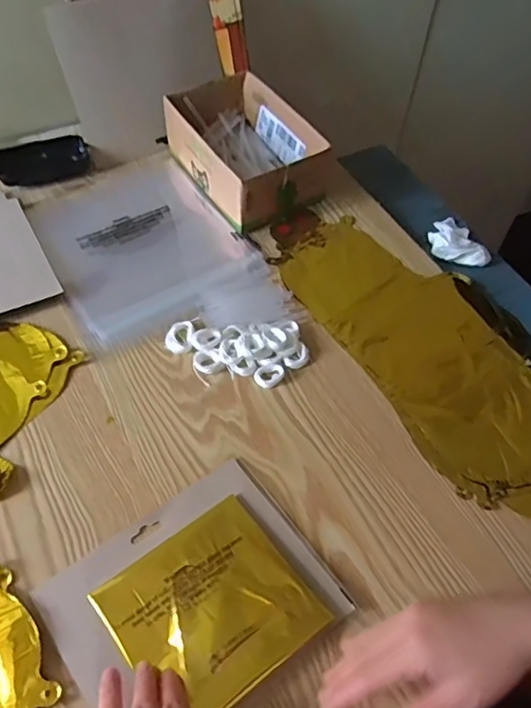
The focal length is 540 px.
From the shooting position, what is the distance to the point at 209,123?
0.752 meters

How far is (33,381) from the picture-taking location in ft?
1.726

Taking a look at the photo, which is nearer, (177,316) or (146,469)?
(146,469)

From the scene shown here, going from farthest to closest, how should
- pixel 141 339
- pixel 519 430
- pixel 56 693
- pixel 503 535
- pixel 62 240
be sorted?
pixel 62 240, pixel 141 339, pixel 519 430, pixel 503 535, pixel 56 693

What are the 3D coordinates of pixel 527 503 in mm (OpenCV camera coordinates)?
(234, 134, 461)

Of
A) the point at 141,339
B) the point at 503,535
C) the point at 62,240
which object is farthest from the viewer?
the point at 62,240

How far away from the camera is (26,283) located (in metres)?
0.597

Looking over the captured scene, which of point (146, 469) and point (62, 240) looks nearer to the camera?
point (146, 469)

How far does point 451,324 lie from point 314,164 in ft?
0.865

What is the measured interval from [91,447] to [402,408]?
0.967ft

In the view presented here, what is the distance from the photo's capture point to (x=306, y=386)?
0.535 meters

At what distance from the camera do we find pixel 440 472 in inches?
18.97

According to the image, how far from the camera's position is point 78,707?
35.9cm

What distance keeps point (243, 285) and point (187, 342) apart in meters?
0.103

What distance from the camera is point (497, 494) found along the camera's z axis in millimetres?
465

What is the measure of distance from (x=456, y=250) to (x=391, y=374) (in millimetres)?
205

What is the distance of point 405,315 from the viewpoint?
0.584 m

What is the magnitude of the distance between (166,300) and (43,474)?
0.226 meters

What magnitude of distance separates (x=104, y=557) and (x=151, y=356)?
8.05 inches

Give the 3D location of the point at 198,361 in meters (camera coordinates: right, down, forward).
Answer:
(-0.065, 0.010, 0.544)

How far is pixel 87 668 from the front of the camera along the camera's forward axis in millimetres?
371

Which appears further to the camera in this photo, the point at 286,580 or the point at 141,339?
the point at 141,339

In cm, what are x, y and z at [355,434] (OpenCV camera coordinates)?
(8.6, 7.8, 50.2)
